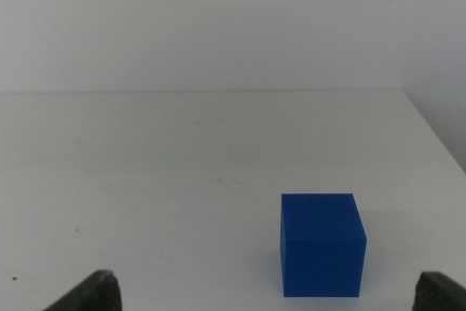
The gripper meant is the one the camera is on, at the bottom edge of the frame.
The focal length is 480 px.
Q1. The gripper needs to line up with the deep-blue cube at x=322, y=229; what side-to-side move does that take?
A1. 0.044 meters to the right.

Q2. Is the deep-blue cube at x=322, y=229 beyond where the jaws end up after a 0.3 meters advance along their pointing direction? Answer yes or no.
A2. No.

